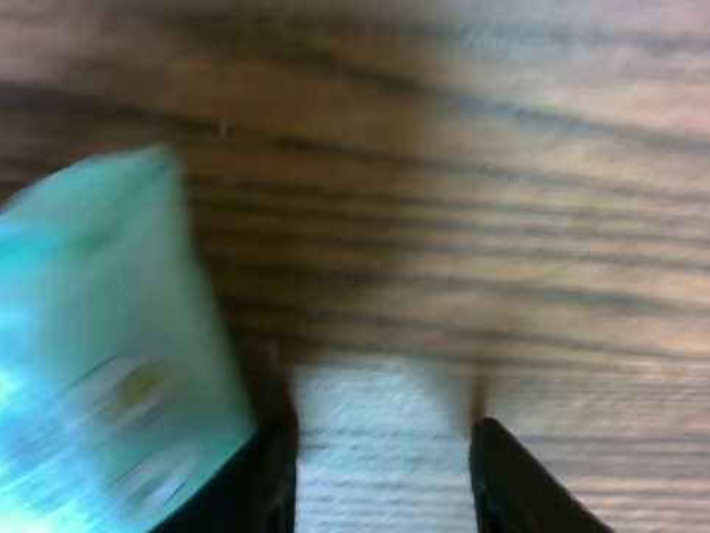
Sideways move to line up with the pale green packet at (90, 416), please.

It comes to 5.0cm left.

